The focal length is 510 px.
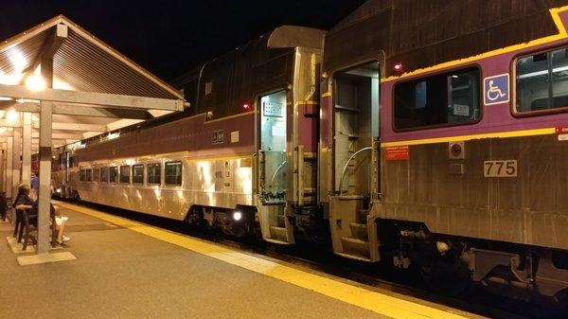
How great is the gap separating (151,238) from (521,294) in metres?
7.43

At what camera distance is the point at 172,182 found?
40.2ft

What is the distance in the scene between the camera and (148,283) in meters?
6.47

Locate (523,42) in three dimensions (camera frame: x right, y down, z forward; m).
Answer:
(2.17, -1.06, 4.65)

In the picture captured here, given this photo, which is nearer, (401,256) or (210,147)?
(401,256)

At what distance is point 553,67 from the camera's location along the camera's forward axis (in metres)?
4.48

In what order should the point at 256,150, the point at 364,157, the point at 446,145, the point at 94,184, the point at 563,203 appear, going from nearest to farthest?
1. the point at 563,203
2. the point at 446,145
3. the point at 364,157
4. the point at 256,150
5. the point at 94,184

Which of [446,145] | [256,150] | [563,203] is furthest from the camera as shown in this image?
[256,150]

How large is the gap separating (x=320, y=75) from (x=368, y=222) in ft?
8.08

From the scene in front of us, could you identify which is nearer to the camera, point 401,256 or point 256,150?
point 401,256

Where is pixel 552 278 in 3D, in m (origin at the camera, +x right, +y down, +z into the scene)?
(2.38, 1.06, 4.55)

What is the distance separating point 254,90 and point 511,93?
525 cm

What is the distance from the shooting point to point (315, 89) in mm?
8156

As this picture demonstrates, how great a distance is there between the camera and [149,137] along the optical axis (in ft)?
46.3

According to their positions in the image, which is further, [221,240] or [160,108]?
[221,240]

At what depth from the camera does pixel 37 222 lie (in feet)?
28.9

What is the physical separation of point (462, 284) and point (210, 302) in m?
2.85

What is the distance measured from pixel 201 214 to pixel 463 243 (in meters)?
7.21

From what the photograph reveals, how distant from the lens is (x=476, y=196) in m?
4.94

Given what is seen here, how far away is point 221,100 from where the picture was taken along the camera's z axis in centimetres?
1033

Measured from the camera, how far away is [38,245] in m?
8.54

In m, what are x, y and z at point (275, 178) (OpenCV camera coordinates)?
(-0.14, 0.33, 8.92)

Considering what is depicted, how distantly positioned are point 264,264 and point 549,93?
462cm
